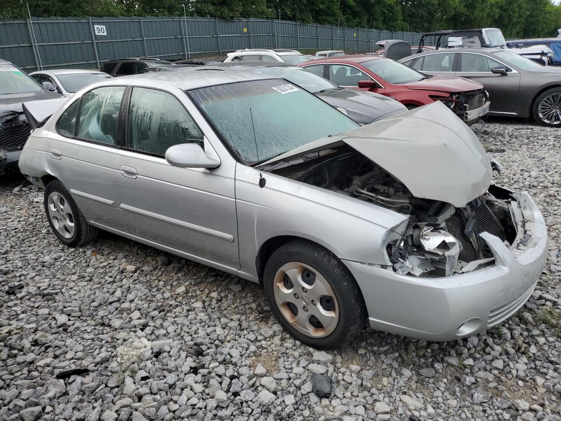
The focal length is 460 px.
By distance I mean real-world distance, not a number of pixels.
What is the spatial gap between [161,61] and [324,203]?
13.4 metres

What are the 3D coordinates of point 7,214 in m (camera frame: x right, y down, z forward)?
(-3.46, 0.05, 5.88)

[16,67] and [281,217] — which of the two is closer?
[281,217]

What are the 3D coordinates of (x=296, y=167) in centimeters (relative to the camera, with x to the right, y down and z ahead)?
(11, -30, 326)

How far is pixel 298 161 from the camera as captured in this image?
3275 mm

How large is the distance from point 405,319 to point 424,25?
5717cm

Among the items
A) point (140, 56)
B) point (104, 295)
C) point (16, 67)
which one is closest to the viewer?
point (104, 295)

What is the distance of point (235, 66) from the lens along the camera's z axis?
839 cm

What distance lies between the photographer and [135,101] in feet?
12.5

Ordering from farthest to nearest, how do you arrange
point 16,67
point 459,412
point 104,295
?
point 16,67 > point 104,295 > point 459,412

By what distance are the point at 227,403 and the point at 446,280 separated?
1.41 meters

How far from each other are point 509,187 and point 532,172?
83 centimetres

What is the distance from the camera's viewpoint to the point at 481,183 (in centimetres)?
288

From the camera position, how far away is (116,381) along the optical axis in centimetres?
282

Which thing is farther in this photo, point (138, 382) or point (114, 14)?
point (114, 14)

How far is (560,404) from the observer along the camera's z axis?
255cm

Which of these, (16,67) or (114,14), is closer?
(16,67)

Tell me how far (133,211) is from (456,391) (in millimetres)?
2706

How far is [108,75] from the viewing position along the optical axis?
35.5 ft

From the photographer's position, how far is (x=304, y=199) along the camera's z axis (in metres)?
2.81

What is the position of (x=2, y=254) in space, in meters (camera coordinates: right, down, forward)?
(-2.82, 0.45, 4.70)

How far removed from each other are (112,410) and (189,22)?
27083 millimetres

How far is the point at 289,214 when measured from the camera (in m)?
2.83
